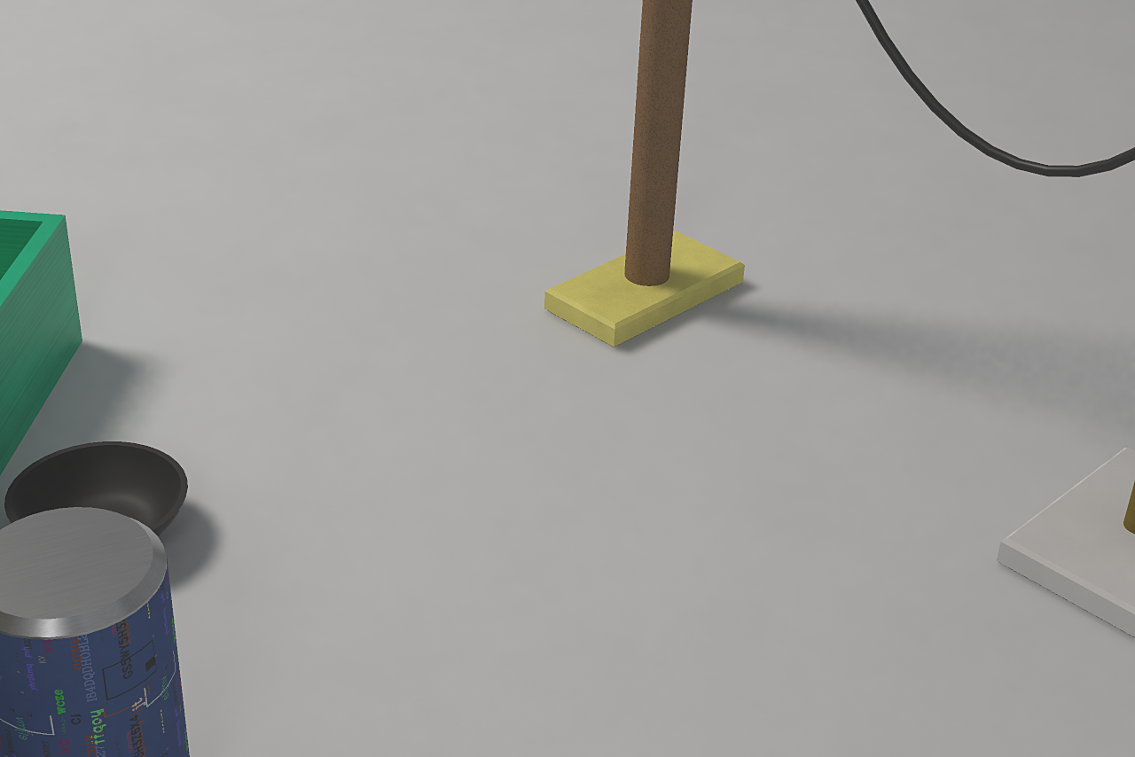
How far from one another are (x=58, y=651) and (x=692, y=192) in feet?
2.05

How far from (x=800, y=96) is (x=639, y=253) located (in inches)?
13.14

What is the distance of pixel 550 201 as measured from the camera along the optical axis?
1.05m

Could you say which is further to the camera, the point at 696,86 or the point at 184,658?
the point at 696,86

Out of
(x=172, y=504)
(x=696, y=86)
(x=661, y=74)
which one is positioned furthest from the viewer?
(x=696, y=86)

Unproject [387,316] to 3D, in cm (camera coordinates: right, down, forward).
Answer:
(-9.9, -3.4, 93.0)

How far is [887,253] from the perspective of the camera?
101.5 centimetres

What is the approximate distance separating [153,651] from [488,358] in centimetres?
36.6

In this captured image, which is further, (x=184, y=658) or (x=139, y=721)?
(x=184, y=658)

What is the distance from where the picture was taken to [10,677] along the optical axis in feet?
1.78

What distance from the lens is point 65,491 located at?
0.77m

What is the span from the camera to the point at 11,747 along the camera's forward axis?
0.56 m

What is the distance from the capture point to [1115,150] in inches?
45.36

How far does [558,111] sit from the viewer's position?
117.0 centimetres

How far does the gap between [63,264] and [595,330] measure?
279 millimetres

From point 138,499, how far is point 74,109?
0.46m

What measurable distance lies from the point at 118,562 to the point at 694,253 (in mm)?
490

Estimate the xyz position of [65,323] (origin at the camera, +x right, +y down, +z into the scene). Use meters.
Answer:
(-0.258, -0.028, 0.868)

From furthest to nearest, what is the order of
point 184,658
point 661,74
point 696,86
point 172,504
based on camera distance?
point 696,86
point 661,74
point 172,504
point 184,658

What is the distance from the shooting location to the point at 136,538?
56.6cm

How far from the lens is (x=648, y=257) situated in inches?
36.59

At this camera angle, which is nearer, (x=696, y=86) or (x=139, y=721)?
(x=139, y=721)

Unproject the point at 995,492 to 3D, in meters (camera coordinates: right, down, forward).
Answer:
(0.206, 0.055, 0.815)
